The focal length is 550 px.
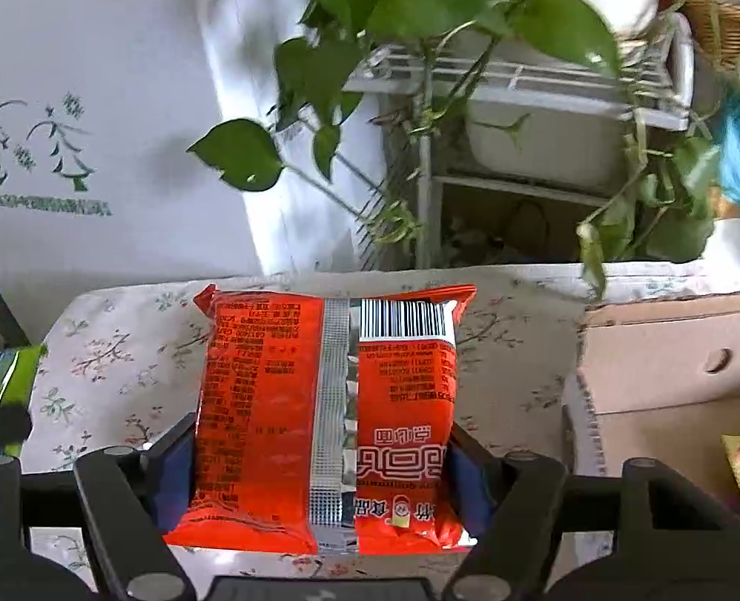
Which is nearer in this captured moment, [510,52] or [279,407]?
[279,407]

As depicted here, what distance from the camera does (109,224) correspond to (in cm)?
46.9

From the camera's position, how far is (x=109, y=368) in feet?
1.23

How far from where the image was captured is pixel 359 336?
0.13m

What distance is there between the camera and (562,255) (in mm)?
795

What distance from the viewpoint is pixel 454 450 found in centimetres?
11.4

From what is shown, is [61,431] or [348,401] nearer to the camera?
[348,401]

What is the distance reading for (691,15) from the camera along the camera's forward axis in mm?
362

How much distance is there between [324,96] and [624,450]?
269mm

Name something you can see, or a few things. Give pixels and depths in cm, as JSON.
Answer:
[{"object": "open cardboard box", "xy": [707, 341], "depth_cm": 25.6}, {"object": "red snack packet", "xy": [329, 424], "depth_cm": 11.8}, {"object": "white rack", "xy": [522, 74], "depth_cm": 32.2}]

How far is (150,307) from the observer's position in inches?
16.93

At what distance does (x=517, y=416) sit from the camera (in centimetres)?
31.7

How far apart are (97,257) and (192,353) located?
0.21 metres

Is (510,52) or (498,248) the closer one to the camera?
(510,52)

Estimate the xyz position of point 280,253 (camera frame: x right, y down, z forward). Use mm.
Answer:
(-74, -39, 453)

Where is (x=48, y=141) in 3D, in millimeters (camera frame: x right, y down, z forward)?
(-287, -145, 422)

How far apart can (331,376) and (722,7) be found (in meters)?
0.44

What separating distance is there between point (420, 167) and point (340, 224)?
0.427ft
